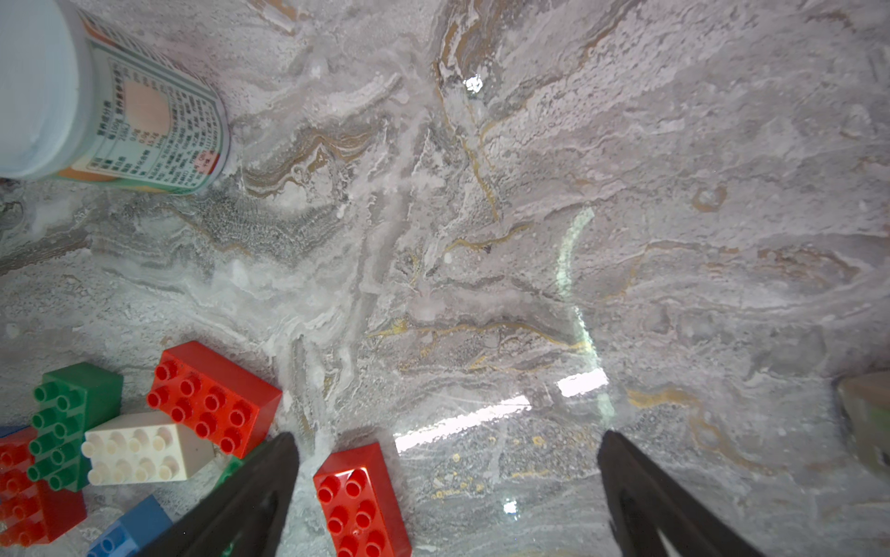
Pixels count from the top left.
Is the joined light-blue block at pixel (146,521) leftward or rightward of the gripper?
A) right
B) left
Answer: B
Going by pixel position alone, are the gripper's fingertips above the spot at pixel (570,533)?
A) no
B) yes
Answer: B
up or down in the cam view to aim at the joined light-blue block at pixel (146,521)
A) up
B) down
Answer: B
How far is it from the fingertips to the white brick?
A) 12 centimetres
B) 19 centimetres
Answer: B
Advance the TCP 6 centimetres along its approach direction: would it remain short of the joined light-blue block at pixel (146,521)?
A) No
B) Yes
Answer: A
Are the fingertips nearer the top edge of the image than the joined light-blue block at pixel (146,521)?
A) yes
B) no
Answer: A
